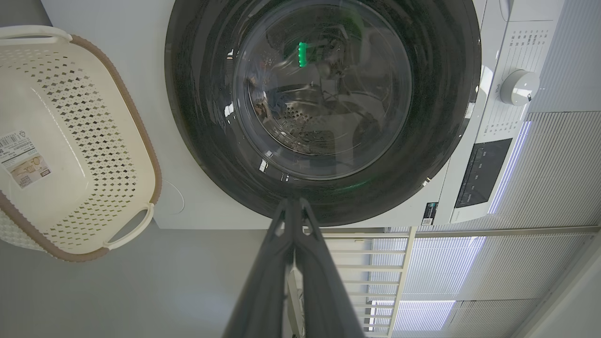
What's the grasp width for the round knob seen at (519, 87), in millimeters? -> approx. 47 mm
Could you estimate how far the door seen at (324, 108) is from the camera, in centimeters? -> approx. 41.4 cm
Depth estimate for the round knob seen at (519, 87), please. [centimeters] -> approx. 31.0 cm
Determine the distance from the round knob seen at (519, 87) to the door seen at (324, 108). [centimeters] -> approx. 28.6 cm
